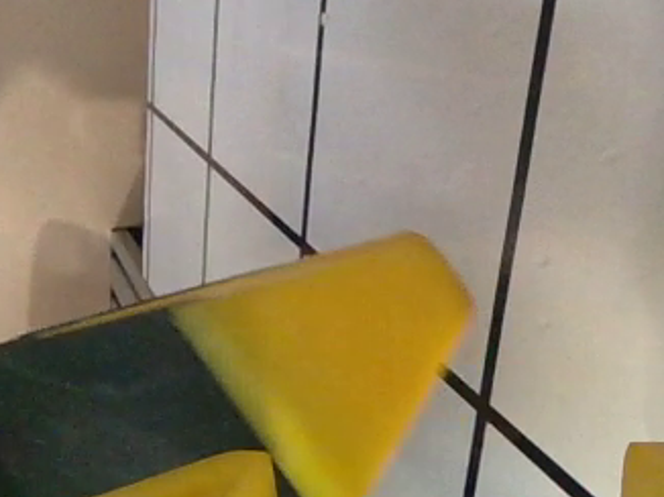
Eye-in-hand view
The distance between the camera and the point at x=508, y=155 comes out to 0.16 m.
The distance between the camera and the point at x=489, y=483 comes out to 0.18 m.
The distance between the camera and the point at x=404, y=9 comes out to 0.19 m.
The distance between the camera and the point at x=599, y=53 comes out to 0.13 m.
The distance between the camera and the point at x=662, y=139 comes out to 0.12 m.
The distance between the camera and the point at x=599, y=408 comes out to 0.14 m.
Straight-line distance, the point at x=489, y=483 to the point at x=508, y=155: 0.07 m.
